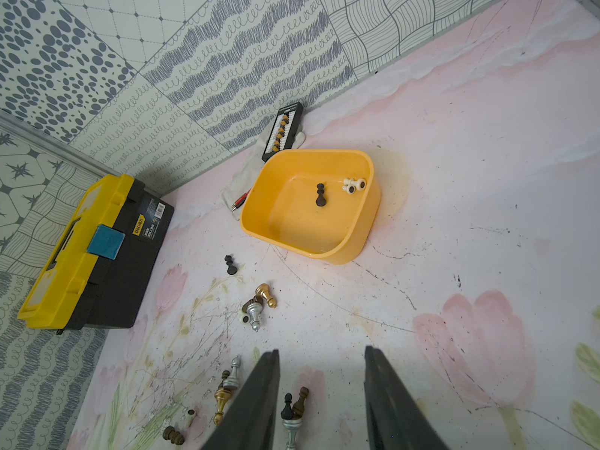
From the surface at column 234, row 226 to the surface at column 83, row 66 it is 46.8 centimetres.
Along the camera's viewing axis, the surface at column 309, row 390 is 33.2 centimetres out.
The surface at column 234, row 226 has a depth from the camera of 58.3 centimetres.
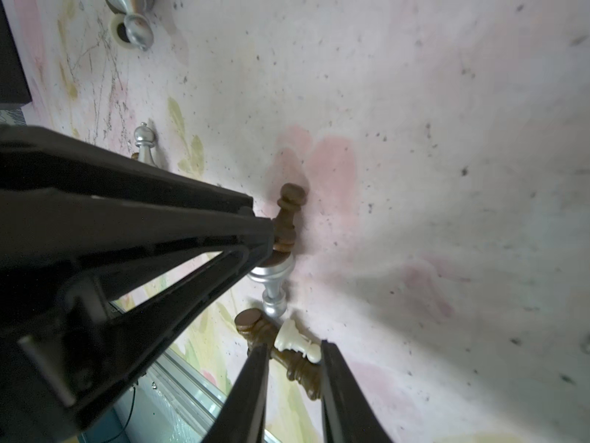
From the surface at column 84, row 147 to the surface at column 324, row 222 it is 9.2 centimetres.
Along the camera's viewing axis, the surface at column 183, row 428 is 30.1 centimetres out.
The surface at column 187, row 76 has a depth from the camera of 14.3 centimetres.
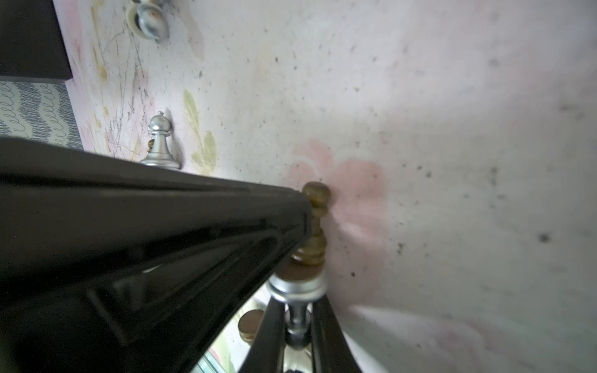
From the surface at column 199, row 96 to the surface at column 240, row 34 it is 4.8 centimetres.
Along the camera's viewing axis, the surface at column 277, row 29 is 8.1 centimetres out.
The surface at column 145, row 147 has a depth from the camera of 20.9 centimetres.
